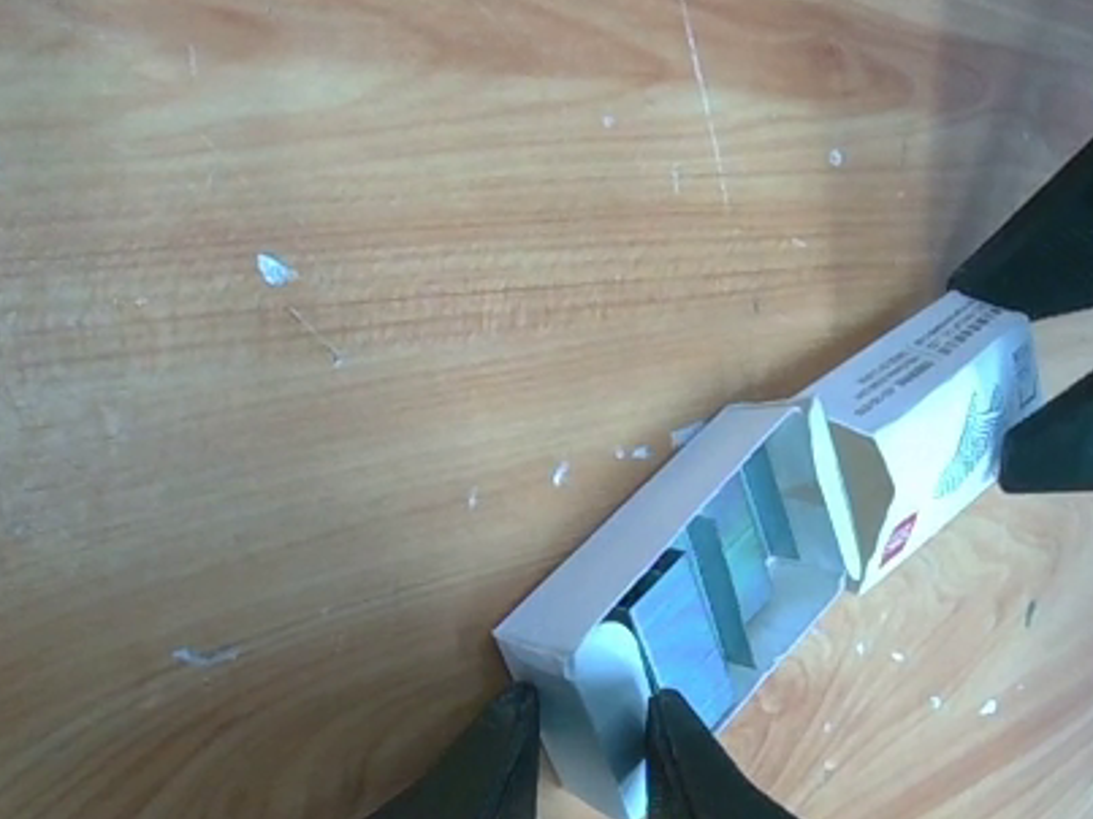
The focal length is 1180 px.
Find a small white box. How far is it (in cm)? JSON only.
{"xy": [931, 391], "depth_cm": 17.2}
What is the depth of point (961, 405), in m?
0.179
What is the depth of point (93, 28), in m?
0.103
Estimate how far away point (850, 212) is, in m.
0.191
